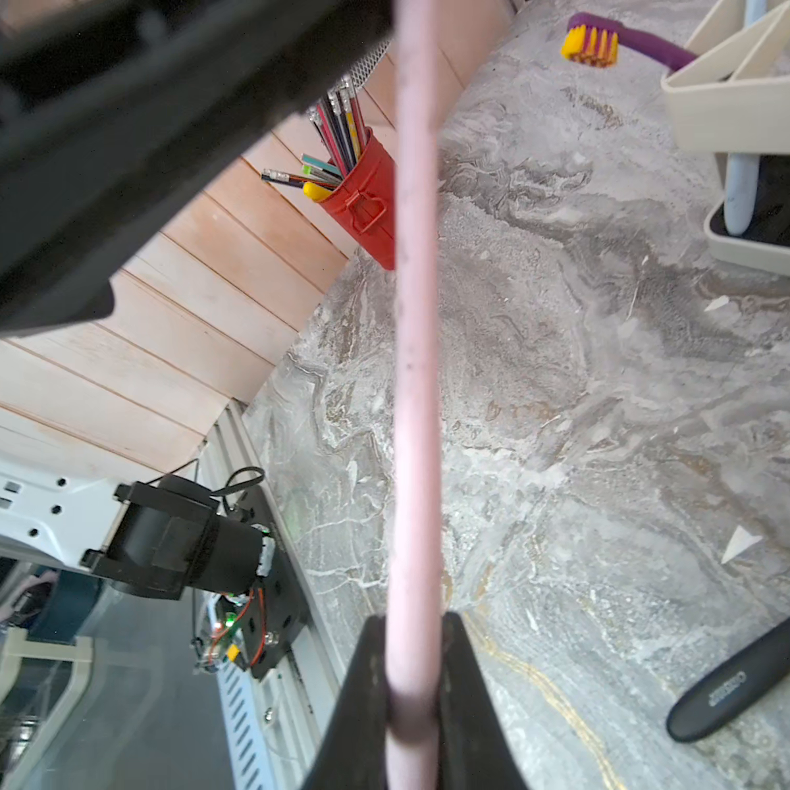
Required end-effector translation to the black toothbrush at (733, 686)?
5.2 in to the right, then 3.9 in down, then 2.0 in forward
